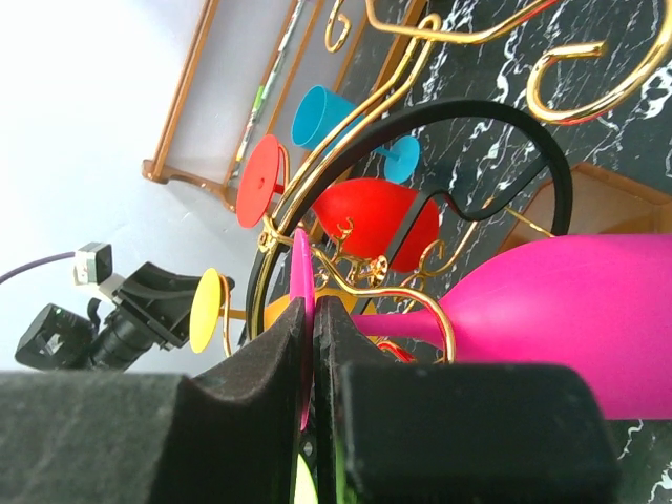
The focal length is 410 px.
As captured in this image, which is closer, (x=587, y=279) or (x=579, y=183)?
(x=587, y=279)

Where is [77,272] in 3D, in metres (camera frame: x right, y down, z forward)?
(-0.289, 0.018, 0.456)

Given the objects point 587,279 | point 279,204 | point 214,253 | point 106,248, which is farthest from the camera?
point 214,253

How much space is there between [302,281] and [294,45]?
677 mm

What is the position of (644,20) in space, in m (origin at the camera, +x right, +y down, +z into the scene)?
(0.277, -0.212, 0.369)

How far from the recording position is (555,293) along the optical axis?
0.15 meters

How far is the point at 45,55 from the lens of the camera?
0.62 meters

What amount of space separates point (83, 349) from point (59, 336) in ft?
0.10

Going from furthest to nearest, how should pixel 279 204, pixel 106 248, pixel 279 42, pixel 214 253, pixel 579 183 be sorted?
1. pixel 214 253
2. pixel 279 42
3. pixel 106 248
4. pixel 579 183
5. pixel 279 204

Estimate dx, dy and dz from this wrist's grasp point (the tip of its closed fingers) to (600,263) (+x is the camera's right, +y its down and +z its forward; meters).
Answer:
(0.107, -0.014, 0.005)

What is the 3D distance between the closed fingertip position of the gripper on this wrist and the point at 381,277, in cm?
13.7

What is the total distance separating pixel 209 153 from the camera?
778mm

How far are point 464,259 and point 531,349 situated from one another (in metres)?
0.34

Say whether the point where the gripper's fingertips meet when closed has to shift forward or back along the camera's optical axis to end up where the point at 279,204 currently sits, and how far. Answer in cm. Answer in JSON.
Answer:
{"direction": "forward", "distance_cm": 8.4}

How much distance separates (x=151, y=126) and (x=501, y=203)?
0.65 meters

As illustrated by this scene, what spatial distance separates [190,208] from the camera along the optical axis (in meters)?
0.81

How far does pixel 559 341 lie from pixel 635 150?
298mm

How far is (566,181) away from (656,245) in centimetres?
15.2

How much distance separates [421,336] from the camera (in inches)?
6.55

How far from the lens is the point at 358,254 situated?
14.18 inches

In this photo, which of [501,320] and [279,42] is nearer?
[501,320]

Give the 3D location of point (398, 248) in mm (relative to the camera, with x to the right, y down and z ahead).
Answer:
(41, -5, 276)

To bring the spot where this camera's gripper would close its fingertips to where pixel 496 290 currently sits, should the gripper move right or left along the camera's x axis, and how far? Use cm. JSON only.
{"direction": "right", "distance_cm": 7.0}

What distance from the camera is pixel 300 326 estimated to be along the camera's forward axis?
0.388 feet

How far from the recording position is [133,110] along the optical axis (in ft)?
2.31

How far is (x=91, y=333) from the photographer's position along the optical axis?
1.580 feet
